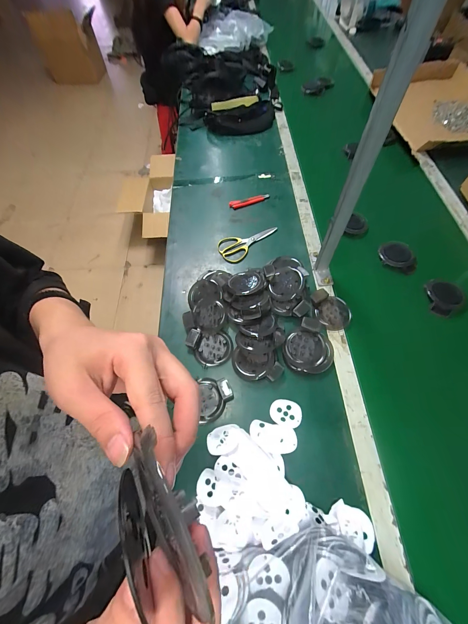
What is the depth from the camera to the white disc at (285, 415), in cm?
51.4
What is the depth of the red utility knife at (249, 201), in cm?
82.0
